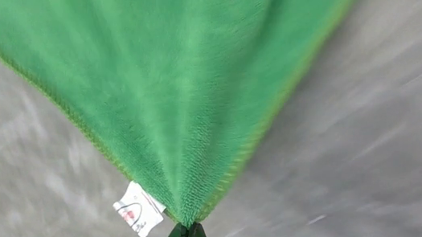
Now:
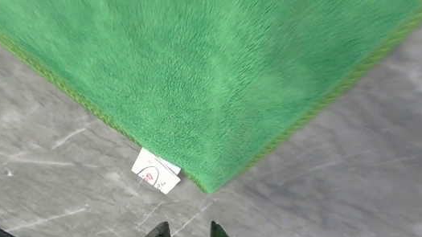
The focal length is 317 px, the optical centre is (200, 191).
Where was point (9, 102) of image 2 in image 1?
[13, 204]
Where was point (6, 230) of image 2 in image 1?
out of view
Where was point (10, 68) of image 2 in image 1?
[15, 182]
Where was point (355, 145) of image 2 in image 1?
[251, 214]
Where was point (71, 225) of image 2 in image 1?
out of view
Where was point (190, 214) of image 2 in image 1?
out of view
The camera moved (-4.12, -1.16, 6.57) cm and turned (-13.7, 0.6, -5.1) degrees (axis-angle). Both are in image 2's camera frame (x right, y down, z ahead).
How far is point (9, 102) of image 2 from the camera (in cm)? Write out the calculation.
Match in image 1: (13, 204)
Lens distortion: small
Without the rotation = (13, 204) rotated by (13.7, -0.6, 5.1) degrees = (7, 110)
Disparity in y = 110 - 102 = 8 px, too small to triangulate
Depth by eye ≈ 17.3 cm
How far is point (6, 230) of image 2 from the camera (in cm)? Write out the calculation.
Match in image 1: out of view, so can't triangulate
Depth by eye ≈ 26.1 cm
